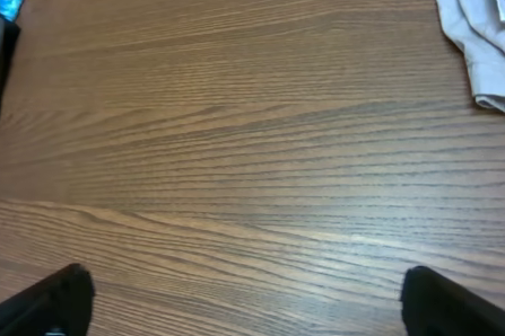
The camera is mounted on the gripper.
### Estimate how much forward motion is left before the fingertips draw level with the cloth at (x=481, y=3). Tell me briefly.
It's 10.0 inches.

### Does the robot need to move its hand up or down, as its camera sees things, to point at the cloth at (x=481, y=3)? Tell me briefly.
Move up in the image.

### Need the left-right offset of the cloth at (x=481, y=3) wrt the fingertips. Tell me briefly.
Should be 7.6 inches to the right.

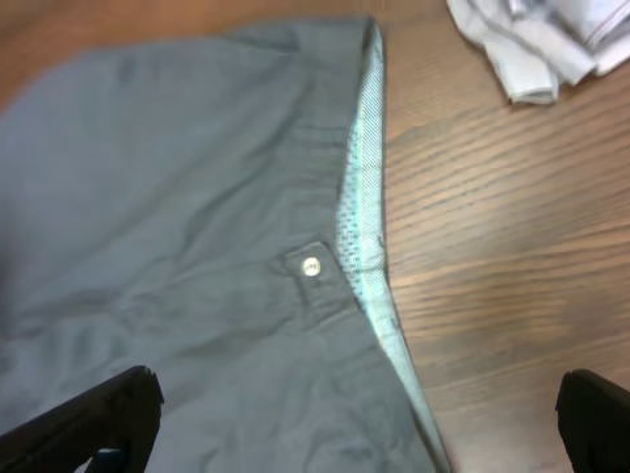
### Estimate how much forward motion is left before the fingertips draw level with the cloth at (x=145, y=212). Tell me briefly.
It's 12.7 inches.

### Need the left-right offset of the cloth at (x=145, y=212) wrt the fingertips. Tell me briefly.
Should be 8.5 inches to the left.

